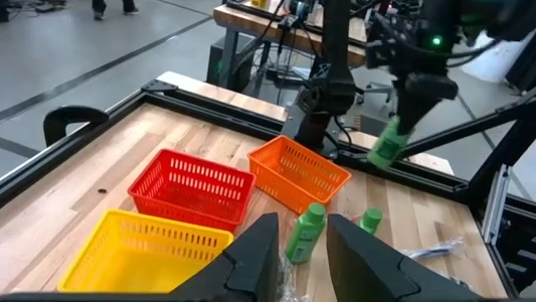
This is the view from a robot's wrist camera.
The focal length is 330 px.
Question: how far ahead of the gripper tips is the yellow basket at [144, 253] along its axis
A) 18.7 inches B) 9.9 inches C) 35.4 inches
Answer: B)

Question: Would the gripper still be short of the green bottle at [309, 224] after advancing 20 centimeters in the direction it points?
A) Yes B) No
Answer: A)

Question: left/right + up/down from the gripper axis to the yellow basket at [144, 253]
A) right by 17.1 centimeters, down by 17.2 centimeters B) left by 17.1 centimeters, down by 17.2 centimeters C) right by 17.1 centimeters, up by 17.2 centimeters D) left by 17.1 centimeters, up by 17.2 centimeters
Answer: B)

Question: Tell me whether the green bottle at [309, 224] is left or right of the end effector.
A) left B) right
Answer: B)

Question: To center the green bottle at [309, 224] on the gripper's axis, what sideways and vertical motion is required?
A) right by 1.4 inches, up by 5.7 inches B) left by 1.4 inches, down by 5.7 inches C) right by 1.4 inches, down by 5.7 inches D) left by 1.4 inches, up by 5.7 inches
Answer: C)

